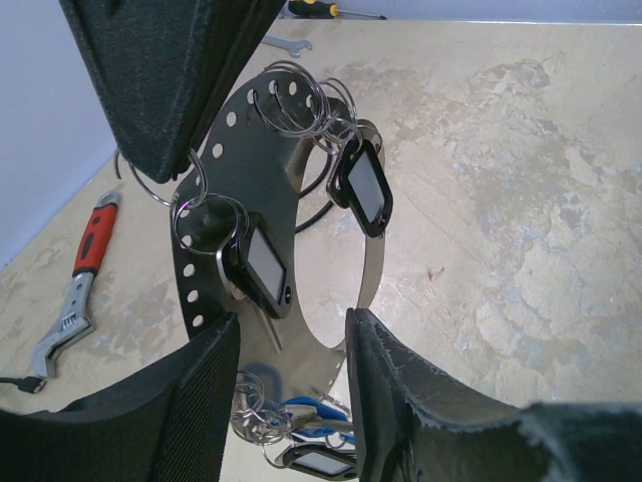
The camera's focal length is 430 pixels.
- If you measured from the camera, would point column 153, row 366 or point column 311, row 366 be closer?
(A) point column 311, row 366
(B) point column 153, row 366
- B
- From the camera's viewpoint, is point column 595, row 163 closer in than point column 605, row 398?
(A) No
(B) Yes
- A
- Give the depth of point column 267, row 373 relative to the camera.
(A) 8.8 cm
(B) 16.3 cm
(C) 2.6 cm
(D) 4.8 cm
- B
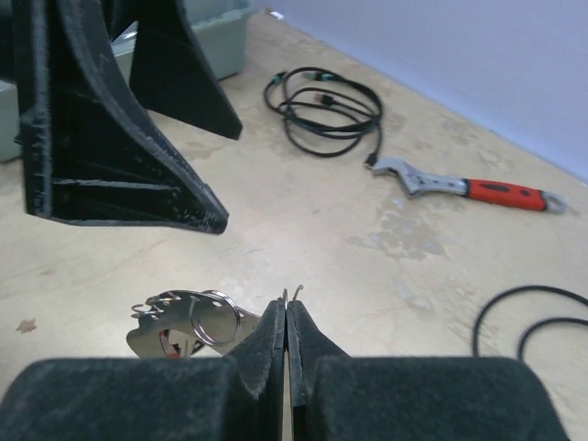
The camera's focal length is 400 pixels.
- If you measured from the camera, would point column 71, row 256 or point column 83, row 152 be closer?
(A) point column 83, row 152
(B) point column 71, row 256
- A
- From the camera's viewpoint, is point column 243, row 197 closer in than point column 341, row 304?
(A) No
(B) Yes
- A
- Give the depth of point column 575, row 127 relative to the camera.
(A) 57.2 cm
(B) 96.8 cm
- A
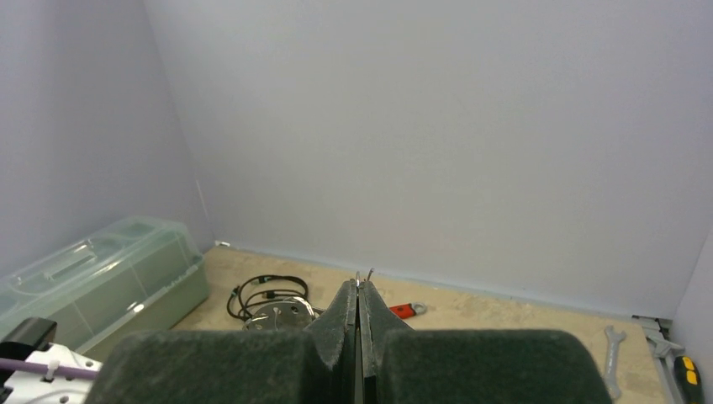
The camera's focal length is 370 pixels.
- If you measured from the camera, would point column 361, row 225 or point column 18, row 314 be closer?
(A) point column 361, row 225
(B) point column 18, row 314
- B
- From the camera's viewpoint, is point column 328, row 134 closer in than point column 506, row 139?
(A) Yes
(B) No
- B
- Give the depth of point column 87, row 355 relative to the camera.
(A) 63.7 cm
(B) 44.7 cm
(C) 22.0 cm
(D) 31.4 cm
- A
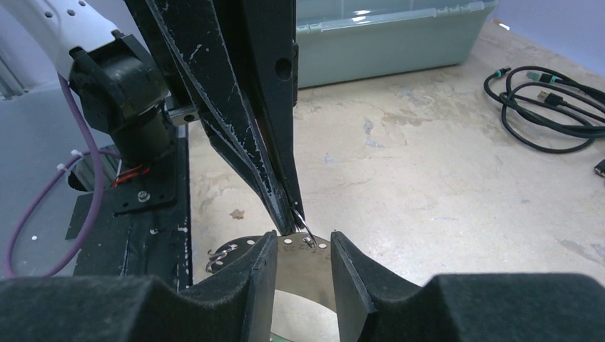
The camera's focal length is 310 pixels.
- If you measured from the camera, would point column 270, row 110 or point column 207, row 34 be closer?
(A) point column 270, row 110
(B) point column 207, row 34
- B
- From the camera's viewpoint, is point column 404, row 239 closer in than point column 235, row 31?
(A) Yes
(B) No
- B
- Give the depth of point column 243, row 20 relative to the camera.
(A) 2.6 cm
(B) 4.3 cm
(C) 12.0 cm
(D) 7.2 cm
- C
